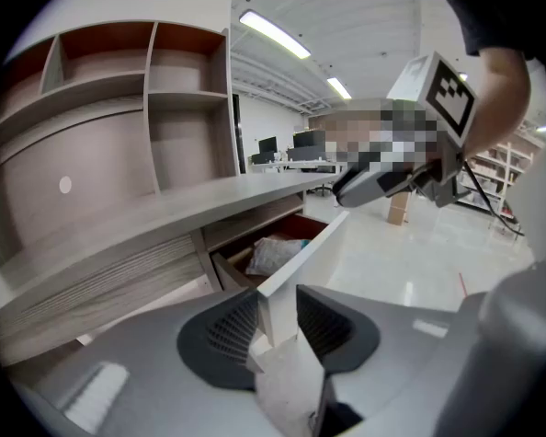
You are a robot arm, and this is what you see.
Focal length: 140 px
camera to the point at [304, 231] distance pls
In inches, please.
11
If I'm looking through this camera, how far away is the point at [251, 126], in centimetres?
342
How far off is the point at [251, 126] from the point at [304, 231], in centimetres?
411
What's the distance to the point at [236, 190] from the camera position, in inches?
7
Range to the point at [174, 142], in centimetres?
39
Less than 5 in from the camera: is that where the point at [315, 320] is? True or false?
true
